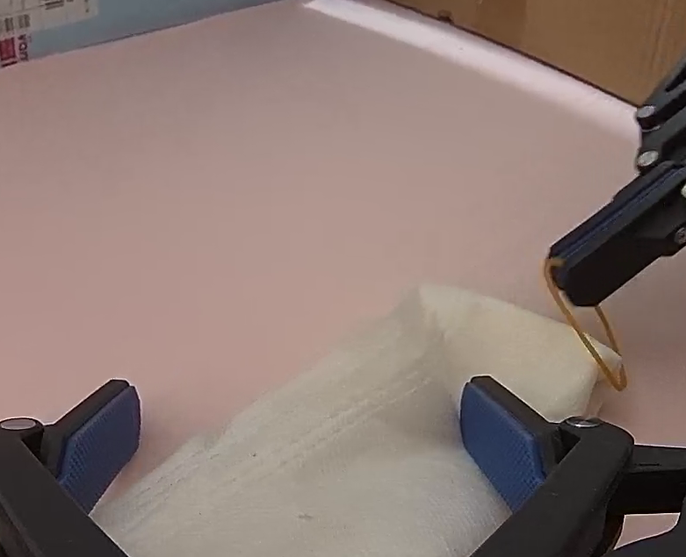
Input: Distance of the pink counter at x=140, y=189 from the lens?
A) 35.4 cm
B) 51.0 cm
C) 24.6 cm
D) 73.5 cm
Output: C) 24.6 cm
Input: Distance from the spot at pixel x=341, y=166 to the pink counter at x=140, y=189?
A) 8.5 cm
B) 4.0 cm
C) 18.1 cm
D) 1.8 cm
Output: A) 8.5 cm
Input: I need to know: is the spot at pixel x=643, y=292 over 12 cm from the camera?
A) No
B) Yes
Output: B) Yes
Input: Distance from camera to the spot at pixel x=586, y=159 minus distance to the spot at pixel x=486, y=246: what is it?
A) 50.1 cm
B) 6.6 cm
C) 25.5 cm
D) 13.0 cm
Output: B) 6.6 cm
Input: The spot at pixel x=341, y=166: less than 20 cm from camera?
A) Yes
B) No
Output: B) No
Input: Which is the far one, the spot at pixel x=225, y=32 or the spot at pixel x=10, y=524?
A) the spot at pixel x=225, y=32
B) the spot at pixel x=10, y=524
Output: A) the spot at pixel x=225, y=32
